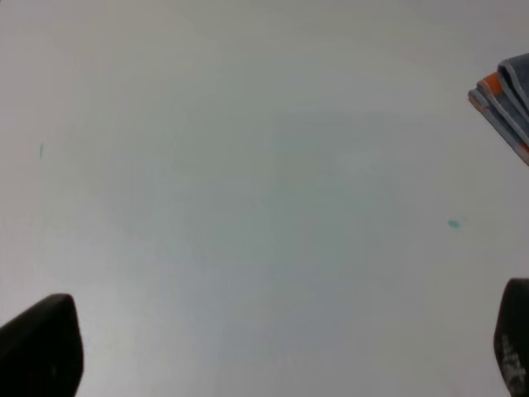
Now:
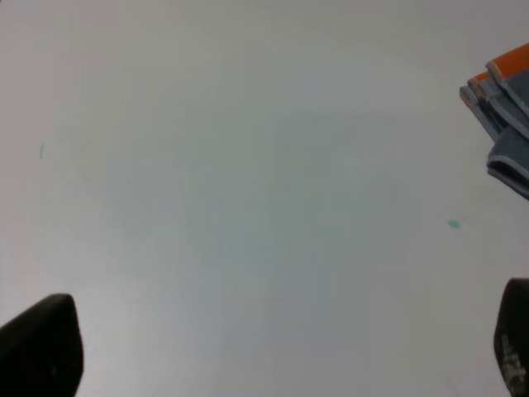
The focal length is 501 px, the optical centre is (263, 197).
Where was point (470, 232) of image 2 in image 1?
[470, 232]
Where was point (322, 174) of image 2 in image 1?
[322, 174]
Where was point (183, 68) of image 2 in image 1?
[183, 66]
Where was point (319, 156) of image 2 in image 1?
[319, 155]
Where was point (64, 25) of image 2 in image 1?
[64, 23]
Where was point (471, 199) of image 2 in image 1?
[471, 199]
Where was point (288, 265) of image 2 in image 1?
[287, 264]
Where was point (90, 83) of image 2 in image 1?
[89, 82]
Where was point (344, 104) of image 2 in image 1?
[344, 103]
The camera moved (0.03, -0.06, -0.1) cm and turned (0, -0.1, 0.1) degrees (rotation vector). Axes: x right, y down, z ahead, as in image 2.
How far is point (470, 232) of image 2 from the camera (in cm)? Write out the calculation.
In image 1: (470, 232)
Lens distortion: small
Corrected for the turn = (470, 232) rotated by (0, 0.1, -0.1) degrees = (471, 232)
Parallax in x = 471 - 470 = 1 px, too small to triangulate
Estimated depth ≈ 38.7 cm
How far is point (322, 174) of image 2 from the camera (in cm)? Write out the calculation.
In image 1: (322, 174)
Lens distortion: small
Corrected for the turn = (322, 174) rotated by (0, 0.1, -0.1) degrees = (323, 174)
Parallax in x = 323 - 322 = 1 px, too small to triangulate
Estimated depth ≈ 40.8 cm
